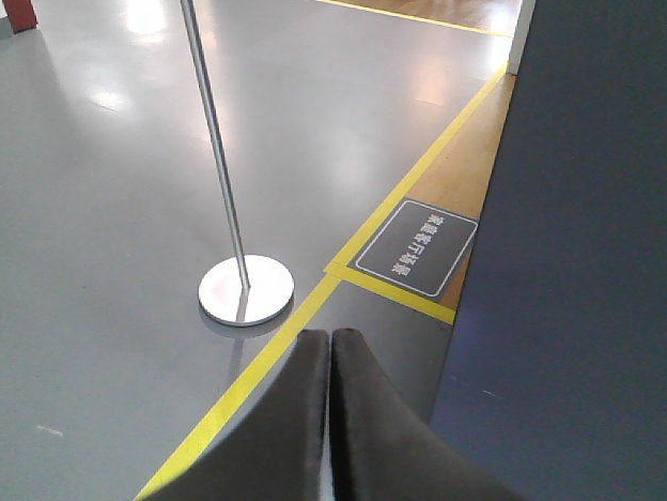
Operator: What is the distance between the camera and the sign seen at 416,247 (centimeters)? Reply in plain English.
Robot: From the viewpoint of this photo, the sign seen at 416,247 is 175.4 centimeters away.
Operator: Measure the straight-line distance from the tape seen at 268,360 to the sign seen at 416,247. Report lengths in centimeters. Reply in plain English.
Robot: The Euclidean distance from the tape seen at 268,360 to the sign seen at 416,247 measures 63.8 centimeters.
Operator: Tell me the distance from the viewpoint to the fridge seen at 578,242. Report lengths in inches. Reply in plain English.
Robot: The fridge seen at 578,242 sits 19.5 inches from the camera.
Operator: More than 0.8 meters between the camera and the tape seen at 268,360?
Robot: yes
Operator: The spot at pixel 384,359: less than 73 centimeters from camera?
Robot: no
